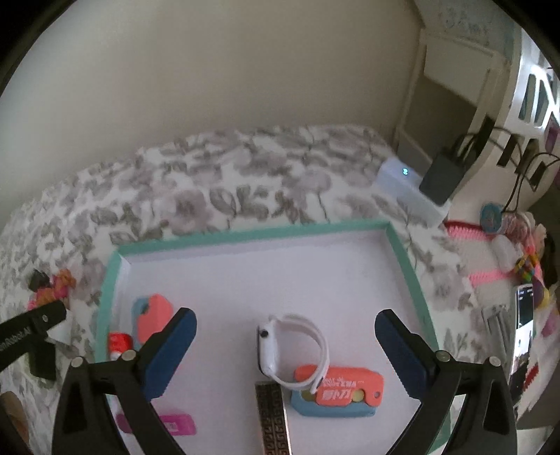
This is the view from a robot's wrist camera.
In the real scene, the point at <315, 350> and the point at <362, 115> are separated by 48 centimetres, point to point.
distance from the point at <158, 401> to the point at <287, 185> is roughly 28 centimetres
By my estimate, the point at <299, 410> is 12 centimetres from the camera.
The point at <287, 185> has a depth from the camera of 27 centimetres.
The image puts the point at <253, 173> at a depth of 29 centimetres.
